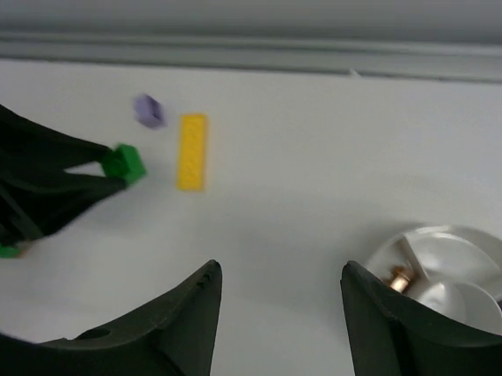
<question>Let's figure out how wide the purple lego at x=149, y=110 is.</question>
<answer>To fit around the purple lego at x=149, y=110, the fingers should spread 32 millimetres.</answer>
<question>Which is closer: the white divided dish, the purple lego at x=149, y=110?</question>
<answer>Looking at the white divided dish and the purple lego at x=149, y=110, what sits nearer the lens is the white divided dish.</answer>
<question>Any idea how far the white divided dish at x=467, y=270 is from the purple lego at x=149, y=110?</question>
<answer>Taking depth into account, the white divided dish at x=467, y=270 and the purple lego at x=149, y=110 are 394 millimetres apart.</answer>
